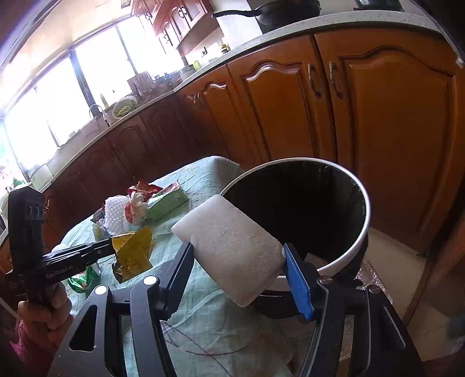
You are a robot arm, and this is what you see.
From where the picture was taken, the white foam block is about 4.7 in away.
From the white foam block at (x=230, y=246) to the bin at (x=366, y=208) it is 5.7 in.
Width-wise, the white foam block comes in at 2.0 in.
